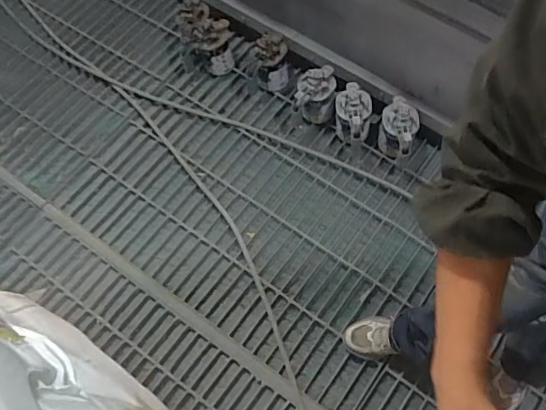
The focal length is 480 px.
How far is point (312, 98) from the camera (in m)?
1.492
